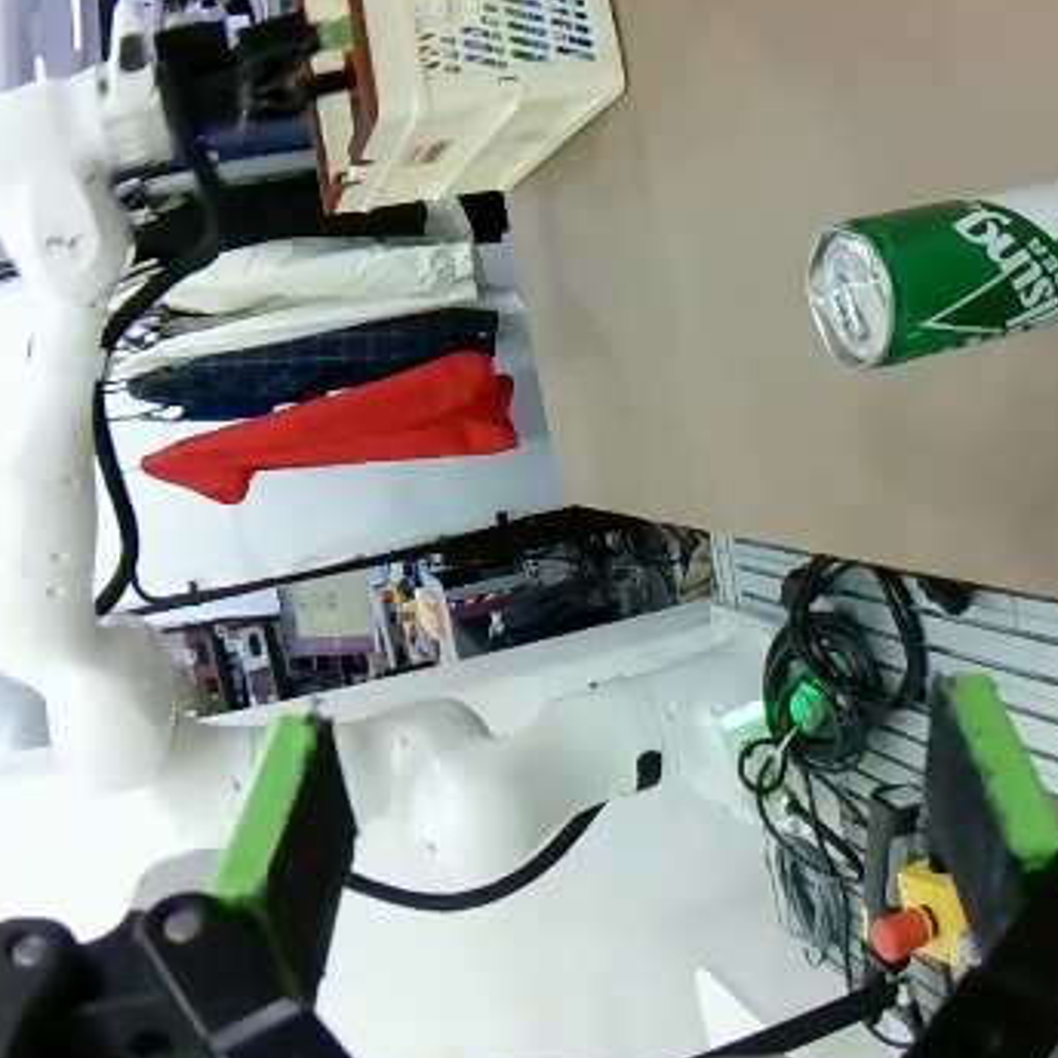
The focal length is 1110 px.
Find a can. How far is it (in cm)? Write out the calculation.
Location: (918, 281)
Edges: (975, 201), (1002, 337)
Span in pixels = sqrt((1002 - 975)^2 + (337 - 201)^2) = 139 px
Real span ≈ 4.7 cm
Depth = focal length * real span / span in pixels = 1110 * 4.7 / 139 = 37.5 cm
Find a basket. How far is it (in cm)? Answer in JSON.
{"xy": [487, 41], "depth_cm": 80.6}
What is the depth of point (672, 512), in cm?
93.6
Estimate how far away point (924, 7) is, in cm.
50.1
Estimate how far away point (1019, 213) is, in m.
0.369
